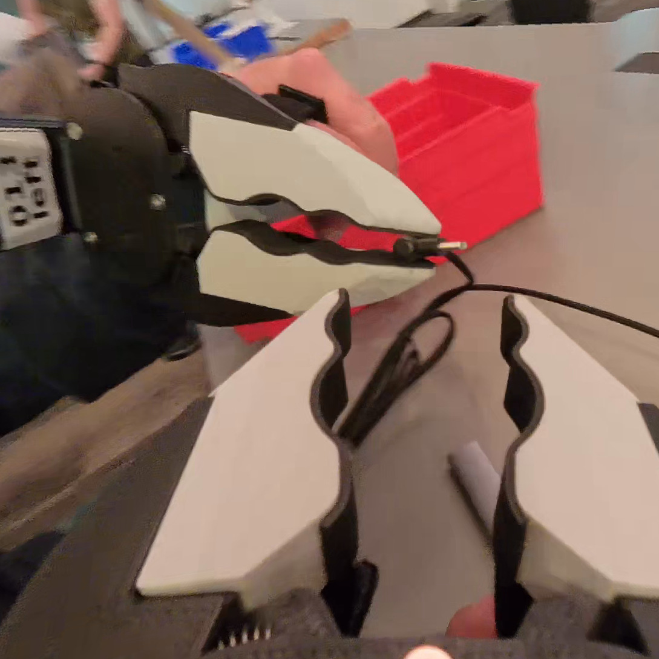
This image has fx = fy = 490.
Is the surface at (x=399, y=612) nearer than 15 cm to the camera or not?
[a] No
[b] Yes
a
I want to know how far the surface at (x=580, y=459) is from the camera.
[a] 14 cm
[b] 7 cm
b
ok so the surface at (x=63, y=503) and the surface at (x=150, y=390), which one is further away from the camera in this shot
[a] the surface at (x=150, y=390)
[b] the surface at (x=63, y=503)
a
